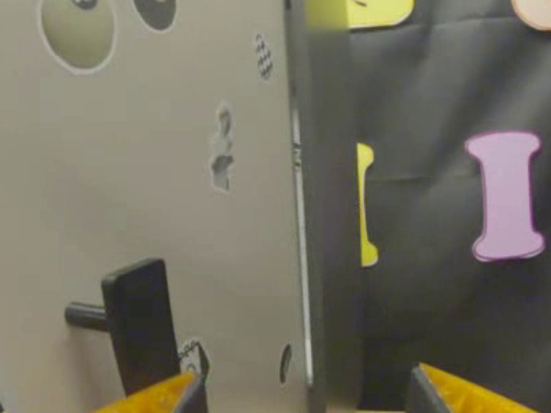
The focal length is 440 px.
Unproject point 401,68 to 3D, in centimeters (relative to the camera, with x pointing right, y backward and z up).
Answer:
(25.1, -81.7, 31.7)

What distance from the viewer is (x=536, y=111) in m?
0.721

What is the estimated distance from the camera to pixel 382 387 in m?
0.885

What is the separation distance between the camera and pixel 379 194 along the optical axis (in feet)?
2.806

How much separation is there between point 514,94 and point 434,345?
2.000 ft

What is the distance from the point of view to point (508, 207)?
0.762 metres

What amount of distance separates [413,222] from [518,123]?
1.018 ft

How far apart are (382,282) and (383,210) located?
17.0 cm

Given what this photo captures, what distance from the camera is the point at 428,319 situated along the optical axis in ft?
2.748

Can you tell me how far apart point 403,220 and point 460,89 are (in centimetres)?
32.1

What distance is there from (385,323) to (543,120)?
1.880 ft

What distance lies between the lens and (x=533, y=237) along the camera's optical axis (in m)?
0.746

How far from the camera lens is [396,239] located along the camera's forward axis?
0.850 m

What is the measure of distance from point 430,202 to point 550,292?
0.334 m

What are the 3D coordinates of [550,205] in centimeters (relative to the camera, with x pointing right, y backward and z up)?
(52.9, -72.9, 0.2)

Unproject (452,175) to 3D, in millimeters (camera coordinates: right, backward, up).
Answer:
(341, -801, 69)

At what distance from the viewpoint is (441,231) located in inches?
32.18

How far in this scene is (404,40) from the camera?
808mm
